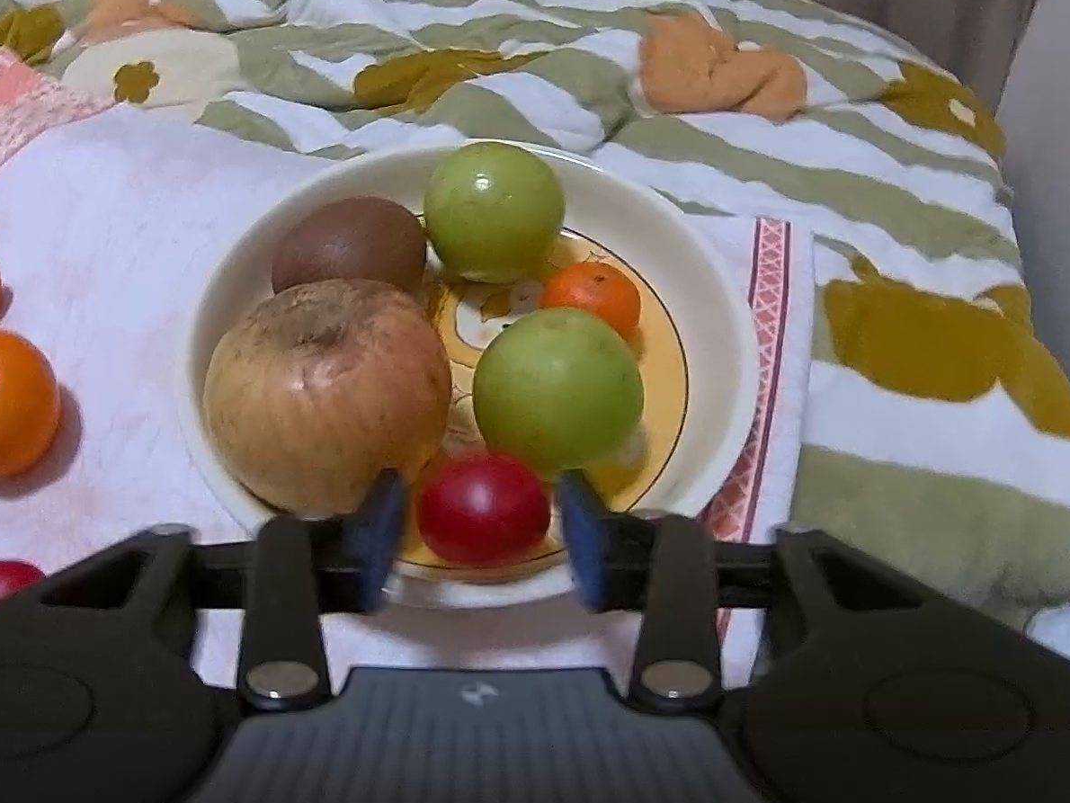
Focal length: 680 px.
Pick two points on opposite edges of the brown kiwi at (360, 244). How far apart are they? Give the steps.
True size ≈ 5.7 cm
Endpoints: (276, 244), (425, 244)
Size in pixels = 425 - 276 = 149 px
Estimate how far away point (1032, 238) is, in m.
0.735
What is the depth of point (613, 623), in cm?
18.9
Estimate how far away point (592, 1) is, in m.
0.892
